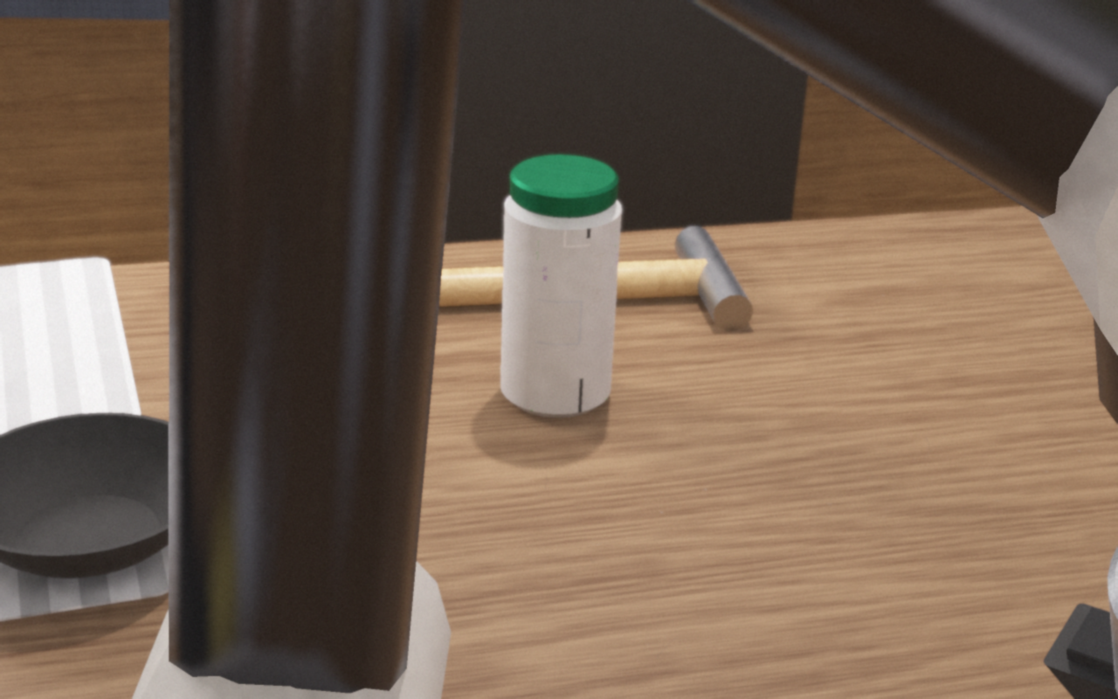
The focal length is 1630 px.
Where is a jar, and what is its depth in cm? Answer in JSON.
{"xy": [560, 285], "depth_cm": 91.7}
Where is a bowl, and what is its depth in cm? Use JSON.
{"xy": [84, 494], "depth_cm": 86.4}
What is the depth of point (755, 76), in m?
2.196
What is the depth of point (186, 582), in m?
0.477
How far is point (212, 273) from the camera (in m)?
0.423
